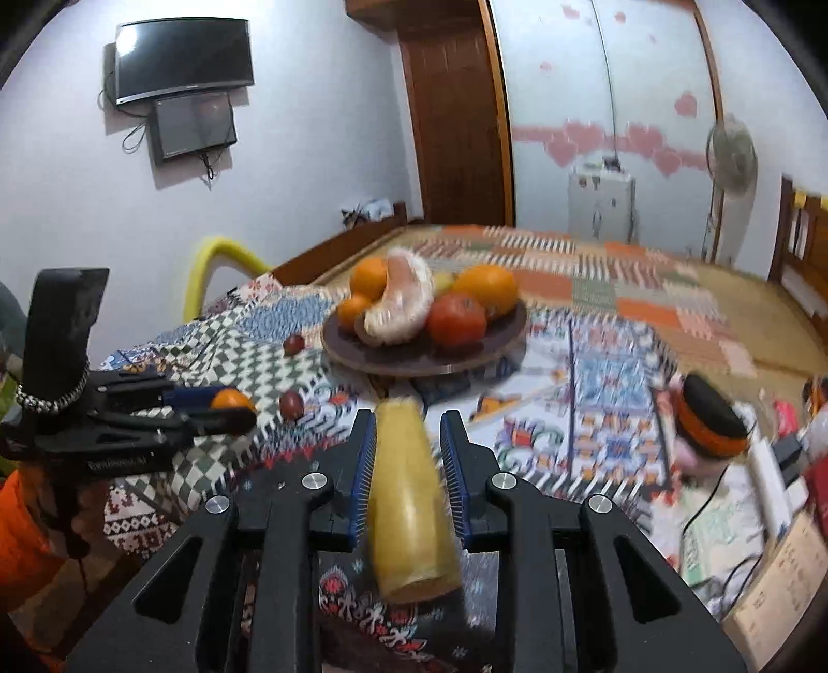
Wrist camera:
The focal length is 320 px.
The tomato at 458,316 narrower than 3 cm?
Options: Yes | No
No
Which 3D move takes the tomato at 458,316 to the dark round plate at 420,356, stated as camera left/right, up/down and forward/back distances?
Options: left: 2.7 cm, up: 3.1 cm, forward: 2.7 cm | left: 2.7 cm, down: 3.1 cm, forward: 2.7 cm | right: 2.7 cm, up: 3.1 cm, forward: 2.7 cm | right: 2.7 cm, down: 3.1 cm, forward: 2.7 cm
left: 2.7 cm, down: 3.1 cm, forward: 2.7 cm
